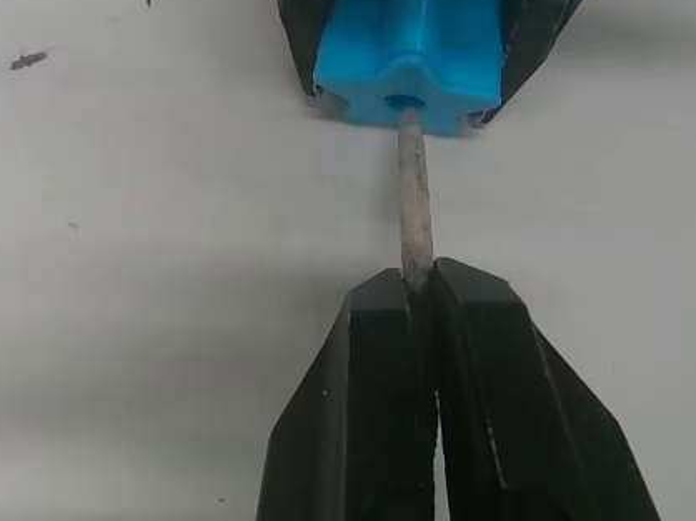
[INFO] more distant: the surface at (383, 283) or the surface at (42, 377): the surface at (42, 377)
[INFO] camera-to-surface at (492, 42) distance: 11 cm
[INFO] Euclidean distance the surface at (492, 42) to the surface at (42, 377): 10 cm
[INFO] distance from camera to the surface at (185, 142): 13 cm
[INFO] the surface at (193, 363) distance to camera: 12 cm
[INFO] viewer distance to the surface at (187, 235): 12 cm
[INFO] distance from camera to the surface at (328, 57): 11 cm
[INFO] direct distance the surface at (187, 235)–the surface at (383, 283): 5 cm
